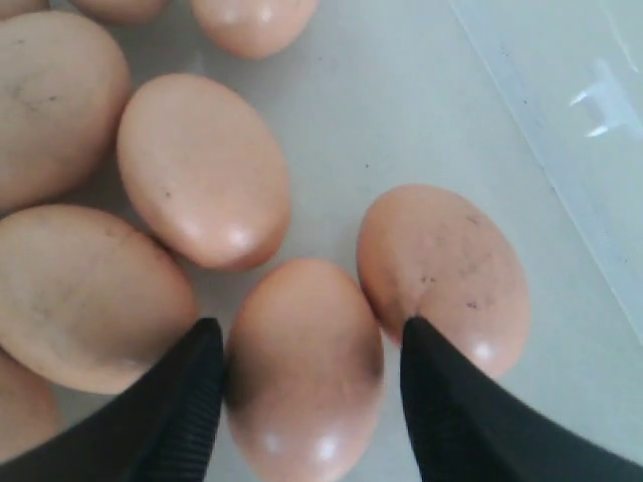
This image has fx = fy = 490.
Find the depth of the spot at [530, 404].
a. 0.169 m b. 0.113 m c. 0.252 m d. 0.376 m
a
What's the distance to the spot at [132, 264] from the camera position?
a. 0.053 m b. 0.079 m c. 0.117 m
c
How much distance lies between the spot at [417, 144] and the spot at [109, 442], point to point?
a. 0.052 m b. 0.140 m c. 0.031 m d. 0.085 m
b
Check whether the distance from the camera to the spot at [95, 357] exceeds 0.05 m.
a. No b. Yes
b
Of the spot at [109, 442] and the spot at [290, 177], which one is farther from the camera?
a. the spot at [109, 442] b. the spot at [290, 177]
b
